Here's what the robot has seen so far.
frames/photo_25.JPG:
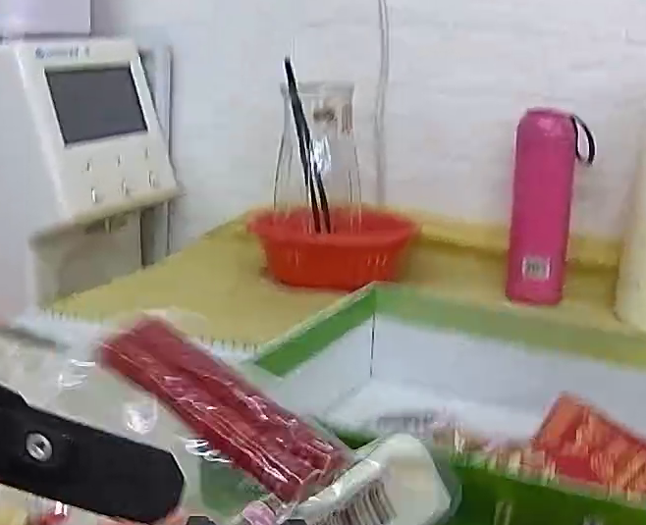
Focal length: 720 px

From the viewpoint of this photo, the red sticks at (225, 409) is 167 mm away.
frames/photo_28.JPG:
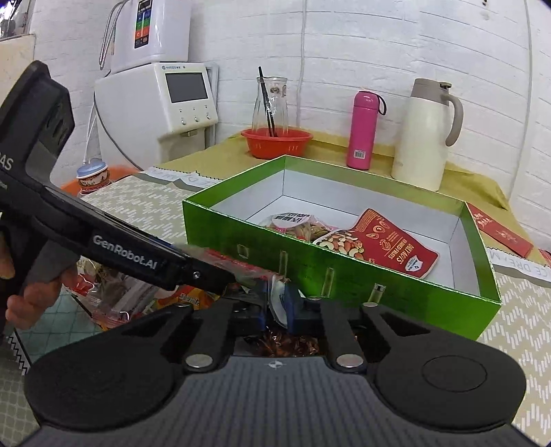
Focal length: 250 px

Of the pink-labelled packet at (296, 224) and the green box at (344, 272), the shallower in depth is the green box.
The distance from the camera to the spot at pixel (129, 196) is 401 mm.
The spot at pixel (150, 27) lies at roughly 525 mm from the camera.
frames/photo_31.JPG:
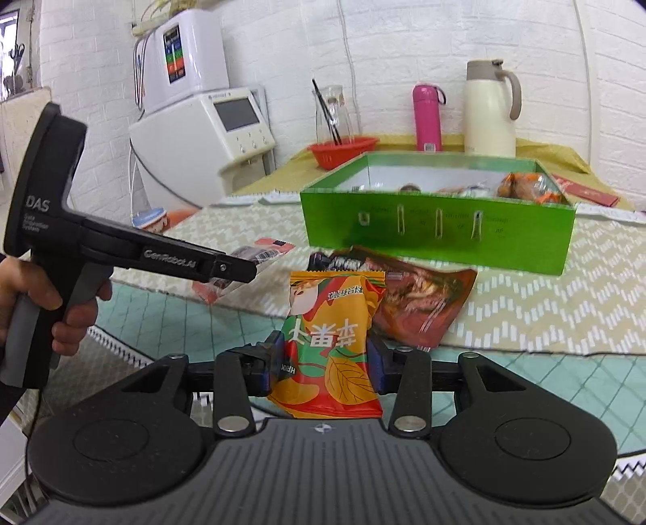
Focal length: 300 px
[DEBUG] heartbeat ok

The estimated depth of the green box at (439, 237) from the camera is 270 mm.
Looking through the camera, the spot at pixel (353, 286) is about 151 mm away.
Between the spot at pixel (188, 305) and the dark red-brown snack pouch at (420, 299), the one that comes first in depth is the dark red-brown snack pouch at (420, 299).
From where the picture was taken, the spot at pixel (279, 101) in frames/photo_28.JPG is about 597 mm away.
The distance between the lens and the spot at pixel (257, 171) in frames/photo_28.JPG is 333 mm.
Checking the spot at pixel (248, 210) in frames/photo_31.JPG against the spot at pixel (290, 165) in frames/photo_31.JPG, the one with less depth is the spot at pixel (248, 210) in frames/photo_31.JPG.
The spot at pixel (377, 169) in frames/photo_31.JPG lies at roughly 475 mm from the camera.
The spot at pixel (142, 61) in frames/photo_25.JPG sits 953 mm from the camera.
